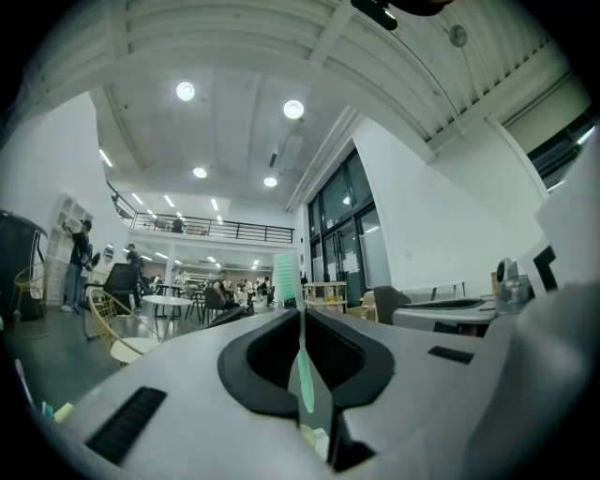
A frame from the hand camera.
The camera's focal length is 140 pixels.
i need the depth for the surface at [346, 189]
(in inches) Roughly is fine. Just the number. 151
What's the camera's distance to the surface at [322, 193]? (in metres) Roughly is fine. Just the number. 5.23
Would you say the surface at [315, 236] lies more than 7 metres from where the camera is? No
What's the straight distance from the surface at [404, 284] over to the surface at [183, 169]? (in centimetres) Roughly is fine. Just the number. 778
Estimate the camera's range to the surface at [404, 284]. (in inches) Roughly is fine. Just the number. 71
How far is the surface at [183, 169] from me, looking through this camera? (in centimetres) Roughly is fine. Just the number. 445
